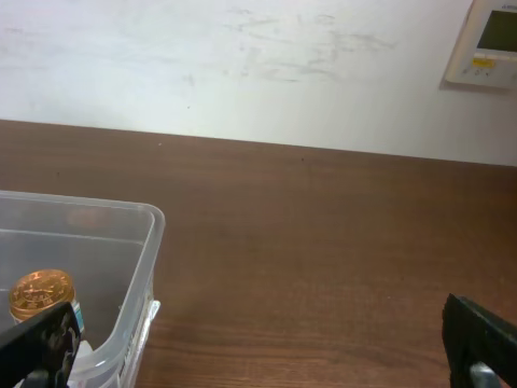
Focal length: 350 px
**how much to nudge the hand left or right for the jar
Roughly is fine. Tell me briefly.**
Measured sideways from the fingers, the position of the jar is 138 millimetres left.

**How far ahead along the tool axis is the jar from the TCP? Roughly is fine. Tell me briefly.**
To be level with the jar, the gripper must still advance 116 millimetres.

